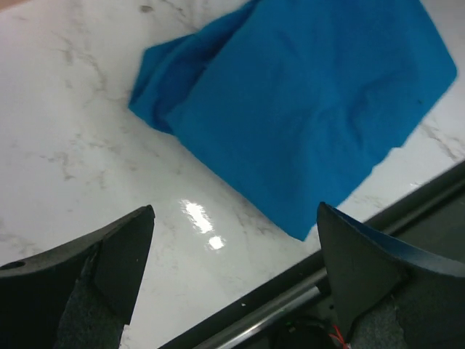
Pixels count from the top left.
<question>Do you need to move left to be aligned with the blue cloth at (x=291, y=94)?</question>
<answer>No</answer>
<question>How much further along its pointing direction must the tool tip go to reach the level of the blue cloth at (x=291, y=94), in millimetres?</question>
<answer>Around 119 millimetres</answer>
